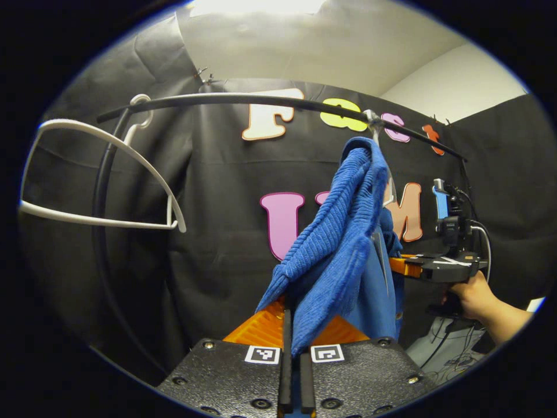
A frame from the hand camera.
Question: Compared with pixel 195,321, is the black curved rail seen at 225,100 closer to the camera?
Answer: Yes.

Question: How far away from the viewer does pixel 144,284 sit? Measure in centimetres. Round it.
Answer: Roughly 36 centimetres.

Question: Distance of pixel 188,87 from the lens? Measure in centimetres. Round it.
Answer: That's 55 centimetres.

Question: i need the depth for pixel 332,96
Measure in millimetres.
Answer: Somewhere near 718 millimetres.

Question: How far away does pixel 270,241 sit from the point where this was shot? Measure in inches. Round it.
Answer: Estimated at 23 inches.

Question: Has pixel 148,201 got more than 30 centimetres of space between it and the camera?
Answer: Yes.

